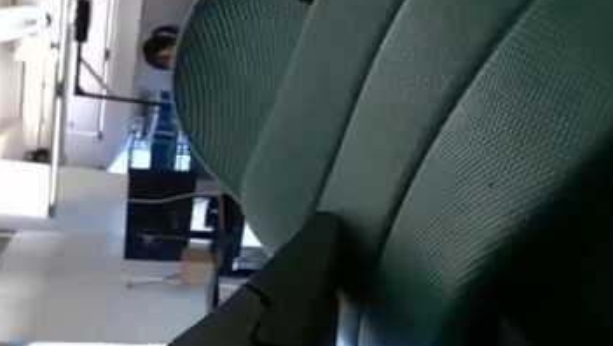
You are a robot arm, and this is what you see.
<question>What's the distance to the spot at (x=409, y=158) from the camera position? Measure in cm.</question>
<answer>8.8</answer>
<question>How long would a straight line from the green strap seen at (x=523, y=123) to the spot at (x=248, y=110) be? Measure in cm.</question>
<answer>9.5</answer>
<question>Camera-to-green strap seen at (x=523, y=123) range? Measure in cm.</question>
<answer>7.5</answer>
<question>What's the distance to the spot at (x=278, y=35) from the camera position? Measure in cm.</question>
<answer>15.3</answer>
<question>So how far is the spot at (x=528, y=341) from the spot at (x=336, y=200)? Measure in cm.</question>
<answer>4.9</answer>
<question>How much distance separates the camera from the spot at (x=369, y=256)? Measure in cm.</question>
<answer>9.3</answer>
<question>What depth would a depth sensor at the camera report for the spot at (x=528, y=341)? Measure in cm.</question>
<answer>6.0</answer>
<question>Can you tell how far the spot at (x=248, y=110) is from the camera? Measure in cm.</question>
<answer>15.8</answer>
